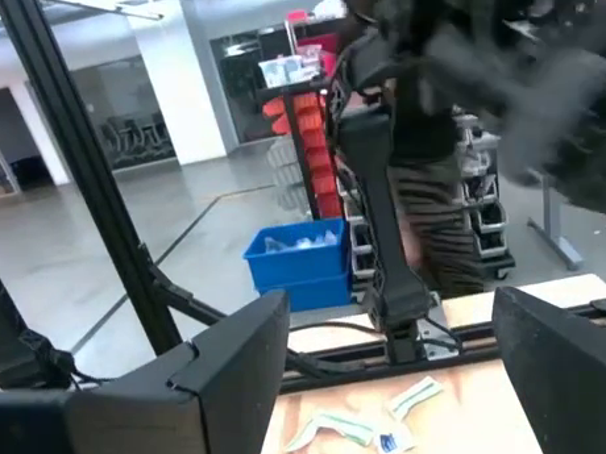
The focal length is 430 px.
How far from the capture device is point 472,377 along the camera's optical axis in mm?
615

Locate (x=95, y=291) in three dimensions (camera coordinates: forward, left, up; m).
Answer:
(3.386, 1.553, -0.489)

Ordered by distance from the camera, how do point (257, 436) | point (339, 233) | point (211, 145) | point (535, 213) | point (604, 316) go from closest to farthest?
point (257, 436) < point (604, 316) < point (339, 233) < point (535, 213) < point (211, 145)

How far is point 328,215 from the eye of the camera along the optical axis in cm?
263.9

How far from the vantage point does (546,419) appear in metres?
0.077

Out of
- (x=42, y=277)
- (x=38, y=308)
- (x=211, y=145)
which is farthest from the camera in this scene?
(x=211, y=145)

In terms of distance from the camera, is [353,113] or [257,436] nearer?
[257,436]

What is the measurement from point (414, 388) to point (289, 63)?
2228mm

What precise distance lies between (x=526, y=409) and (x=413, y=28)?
26.8 cm

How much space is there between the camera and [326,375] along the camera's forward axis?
677 millimetres

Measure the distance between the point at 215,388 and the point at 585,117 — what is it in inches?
6.82

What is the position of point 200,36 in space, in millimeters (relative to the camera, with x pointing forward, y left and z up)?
(5481, 1253, 2380)

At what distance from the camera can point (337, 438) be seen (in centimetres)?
58.1

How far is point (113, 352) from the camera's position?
99.22 inches

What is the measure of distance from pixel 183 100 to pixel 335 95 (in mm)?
5607

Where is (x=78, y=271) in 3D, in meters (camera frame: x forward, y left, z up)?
(3.859, 1.909, -0.386)

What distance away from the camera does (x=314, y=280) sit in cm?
234.8

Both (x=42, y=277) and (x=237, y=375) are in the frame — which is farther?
(x=42, y=277)

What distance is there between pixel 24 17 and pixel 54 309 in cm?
318.7

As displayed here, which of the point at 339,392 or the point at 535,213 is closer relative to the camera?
the point at 339,392

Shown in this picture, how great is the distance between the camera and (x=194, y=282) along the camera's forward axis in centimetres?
310.9

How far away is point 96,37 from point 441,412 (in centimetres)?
605.3

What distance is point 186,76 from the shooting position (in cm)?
560.3
